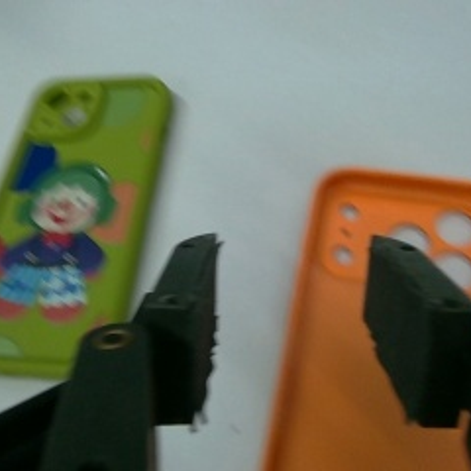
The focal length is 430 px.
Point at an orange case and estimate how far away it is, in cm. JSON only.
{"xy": [338, 430], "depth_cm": 14.3}
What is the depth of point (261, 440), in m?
0.146
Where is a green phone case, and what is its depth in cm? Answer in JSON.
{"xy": [44, 289], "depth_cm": 17.3}
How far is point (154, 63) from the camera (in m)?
0.239
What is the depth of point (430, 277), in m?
0.081
